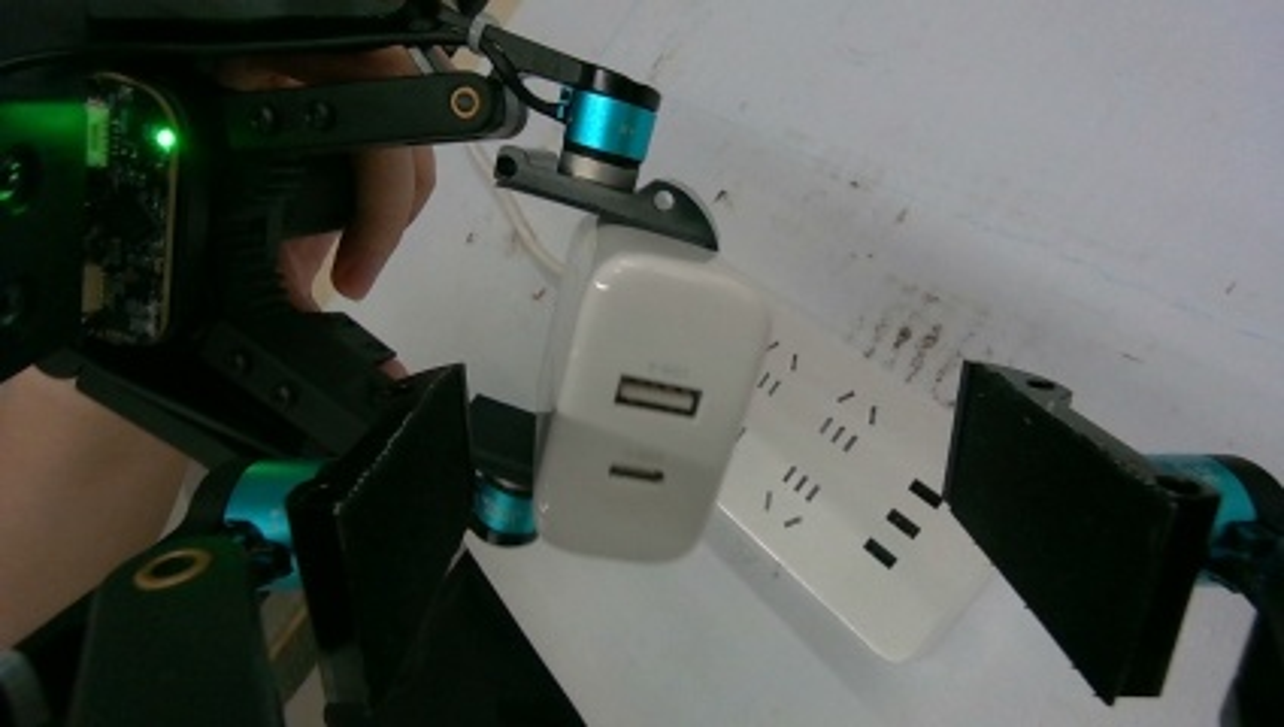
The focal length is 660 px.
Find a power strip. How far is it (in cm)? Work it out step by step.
Location: (864, 513)
Endpoints: (779, 562), (932, 398)
Span in the image = sqrt((932 - 779)**2 + (562 - 398)**2) = 224 px
Actual span ~ 8.8 cm
Depth = focal length * actual span / span in the image = 660 * 8.8 / 224 = 25.9 cm
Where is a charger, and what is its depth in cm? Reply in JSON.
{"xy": [652, 401], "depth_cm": 9.5}
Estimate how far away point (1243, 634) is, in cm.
20.8
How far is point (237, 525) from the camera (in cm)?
7.1
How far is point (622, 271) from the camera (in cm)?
8.9
